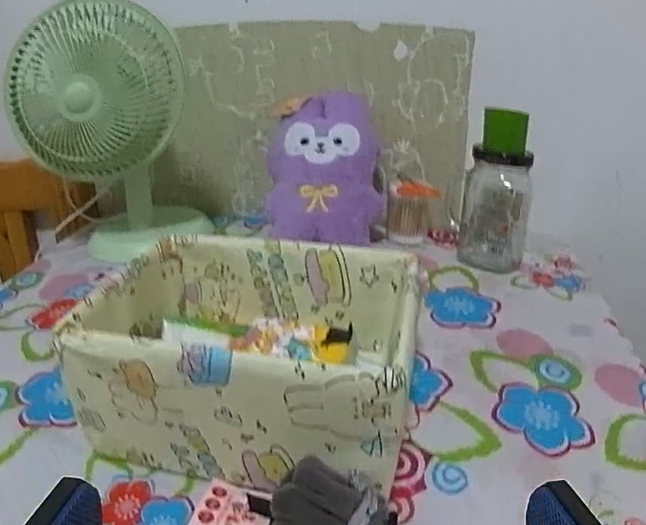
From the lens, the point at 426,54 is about 632 millimeters away.
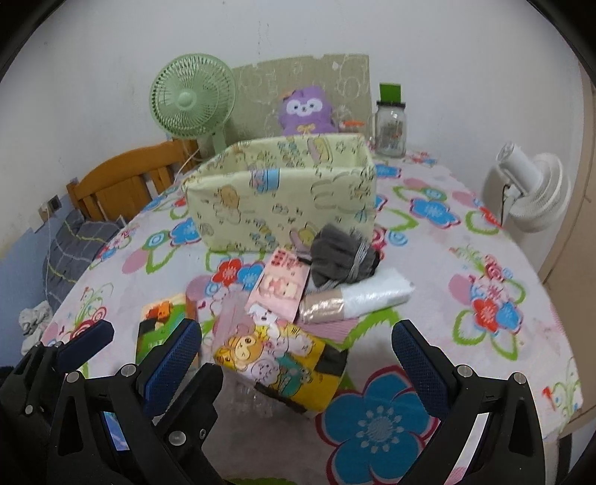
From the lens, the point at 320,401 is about 110 millimeters away.
